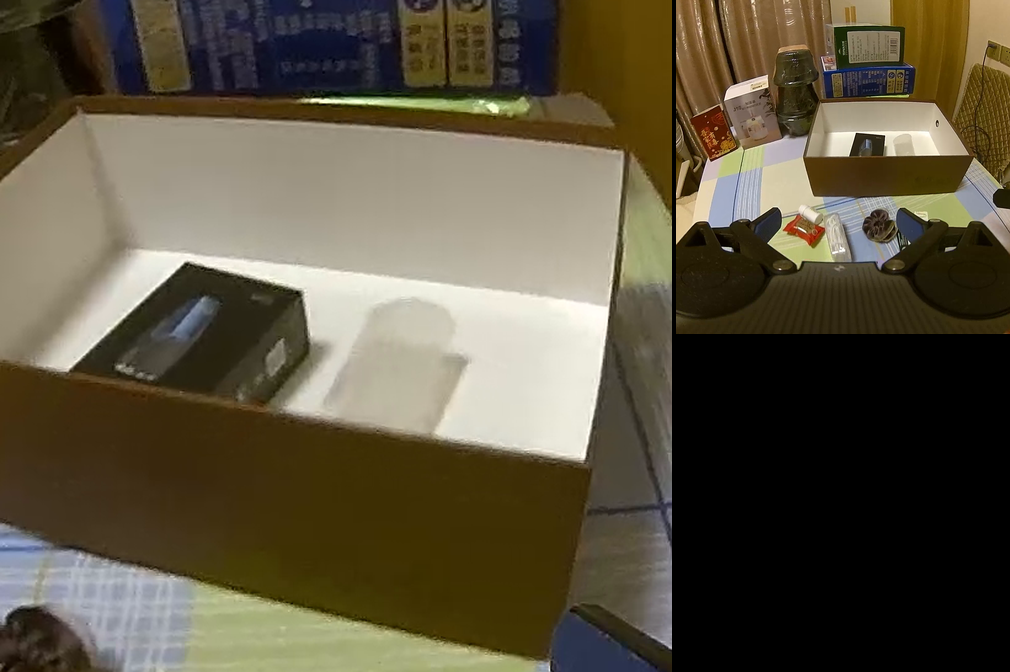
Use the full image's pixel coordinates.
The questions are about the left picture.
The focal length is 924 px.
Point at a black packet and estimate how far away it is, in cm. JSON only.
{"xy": [206, 336], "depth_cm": 47.0}
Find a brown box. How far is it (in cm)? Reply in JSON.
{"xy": [255, 512], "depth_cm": 35.7}
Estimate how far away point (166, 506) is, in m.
0.38
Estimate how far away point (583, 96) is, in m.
0.74
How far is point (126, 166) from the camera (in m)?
0.58
